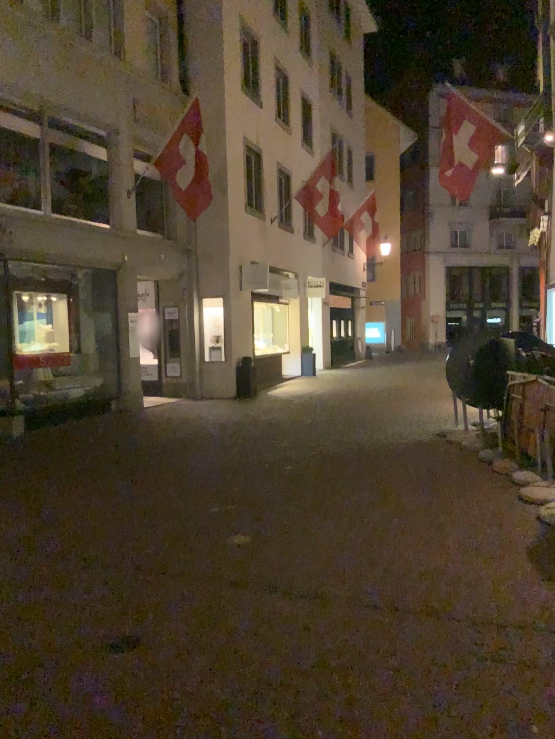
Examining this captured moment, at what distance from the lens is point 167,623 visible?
10.5 feet

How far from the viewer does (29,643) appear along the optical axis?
314 centimetres

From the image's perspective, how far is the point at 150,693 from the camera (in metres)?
2.63

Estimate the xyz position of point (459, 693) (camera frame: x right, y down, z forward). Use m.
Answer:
(0.72, 1.30, 2.41)

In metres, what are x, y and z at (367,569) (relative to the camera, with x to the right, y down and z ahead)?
(0.54, 1.22, 3.64)

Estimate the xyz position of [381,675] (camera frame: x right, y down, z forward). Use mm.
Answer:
(440, 1315, 2580)

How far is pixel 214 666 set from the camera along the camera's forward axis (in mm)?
2773

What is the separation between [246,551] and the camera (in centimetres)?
411

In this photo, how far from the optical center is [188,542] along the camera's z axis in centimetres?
438

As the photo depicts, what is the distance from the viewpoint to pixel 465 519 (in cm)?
430

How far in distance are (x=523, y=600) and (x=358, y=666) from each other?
3.18 ft

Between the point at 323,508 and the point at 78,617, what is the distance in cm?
209

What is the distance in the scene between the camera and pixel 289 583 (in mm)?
3551

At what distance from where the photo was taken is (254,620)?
3146 mm
